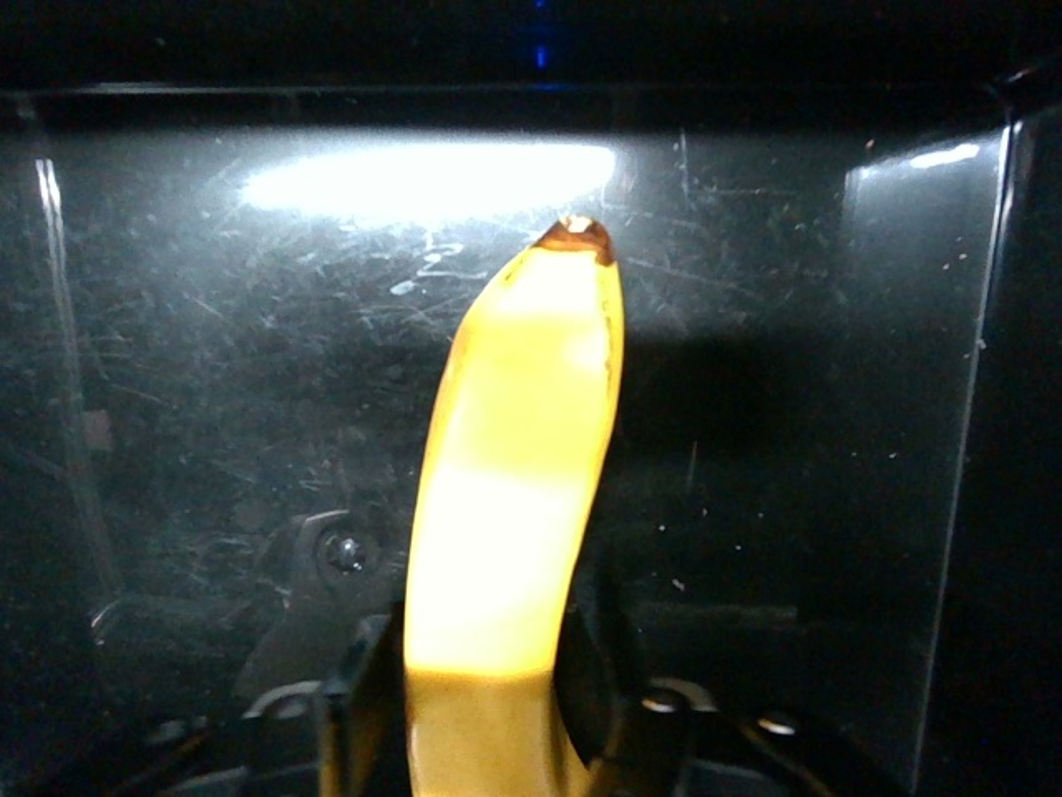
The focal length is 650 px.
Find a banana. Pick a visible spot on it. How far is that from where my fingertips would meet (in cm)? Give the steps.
Where the fingertips would meet: pixel (495, 649), depth: about 16.4 cm
Banana: pixel (528, 391), depth: about 11.5 cm
Forward = object depth - fingertip depth = 11.5 - 16.4 = -4.9 cm
Right of the fingertips: about 0.9 cm
Down from the fingertips: about -6.5 cm
Total distance = sqrt(forward^2 + right^2 + down^2) = sqrt((-4.9)^2 + 0.9^2 + (-6.5)^2) = 8.2 cm
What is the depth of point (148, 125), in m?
0.141
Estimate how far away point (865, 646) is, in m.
0.162
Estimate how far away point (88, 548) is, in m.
0.164
